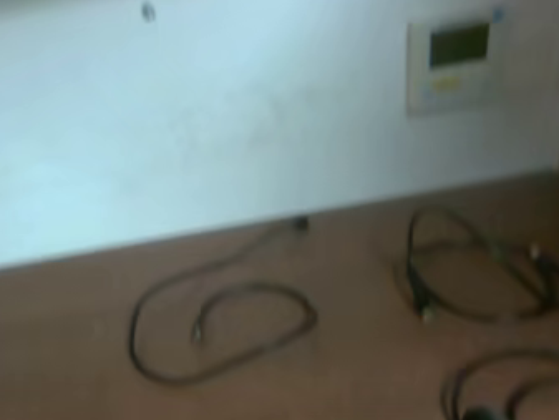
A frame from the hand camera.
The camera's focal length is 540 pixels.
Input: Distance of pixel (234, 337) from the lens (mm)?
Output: 622
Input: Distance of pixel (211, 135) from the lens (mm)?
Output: 776
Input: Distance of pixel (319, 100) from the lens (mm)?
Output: 786
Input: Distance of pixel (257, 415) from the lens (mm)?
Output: 520
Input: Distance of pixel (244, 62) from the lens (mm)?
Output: 739
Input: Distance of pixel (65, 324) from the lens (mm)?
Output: 666
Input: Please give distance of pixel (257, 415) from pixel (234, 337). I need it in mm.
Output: 119
